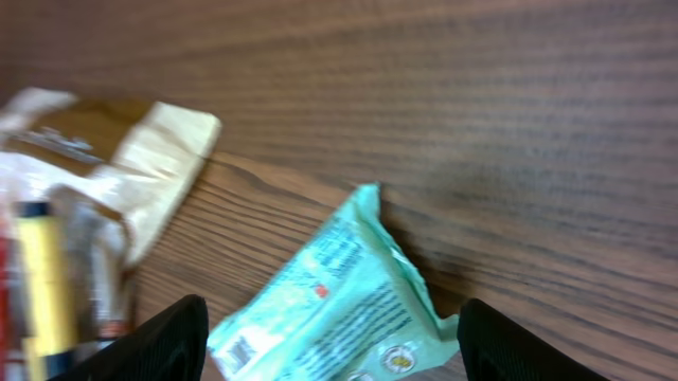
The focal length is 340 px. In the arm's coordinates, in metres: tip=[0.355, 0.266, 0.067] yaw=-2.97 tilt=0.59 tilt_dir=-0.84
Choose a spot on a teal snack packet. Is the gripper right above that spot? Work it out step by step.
Teal snack packet: pixel (340, 322)
Where the gripper would land: (374, 283)
Error right in the image ≈ -0.015 m
Error up in the image ≈ -0.019 m
Image right, in the arm's axes = (cos(yaw), sin(yaw)) = (cos(-2.97), sin(-2.97)) = (-0.985, -0.171)
Image up, in the arm's axes = (-sin(yaw), cos(yaw)) = (0.171, -0.985)
Move = error right * image right + error up * image up = -0.015 * (-0.985, -0.171) + (-0.019) * (0.171, -0.985) = (0.012, 0.021) m
New position = tip + move = (0.355, 0.266) + (0.012, 0.021) = (0.367, 0.287) m
Length of the move = sqrt(0.012^2 + 0.021^2) = 0.024 m
Lined up (within 0.02 m)? 0.024 >= 0.02, so no
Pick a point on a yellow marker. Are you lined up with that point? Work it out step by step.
Yellow marker: pixel (50, 296)
Where the gripper would land: (374, 283)
Error right in the image ≈ -0.175 m
Error up in the image ≈ -0.018 m
Image right, in the arm's axes = (cos(yaw), sin(yaw)) = (cos(-2.97), sin(-2.97)) = (-0.985, -0.171)
Image up, in the arm's axes = (-sin(yaw), cos(yaw)) = (0.171, -0.985)
Move = error right * image right + error up * image up = -0.175 * (-0.985, -0.171) + (-0.018) * (0.171, -0.985) = (0.169, 0.048) m
New position = tip + move = (0.355, 0.266) + (0.169, 0.048) = (0.524, 0.314) m
Length of the move = sqrt(0.169^2 + 0.048^2) = 0.176 m
Lined up (within 0.02 m)? 0.176 >= 0.02, so no
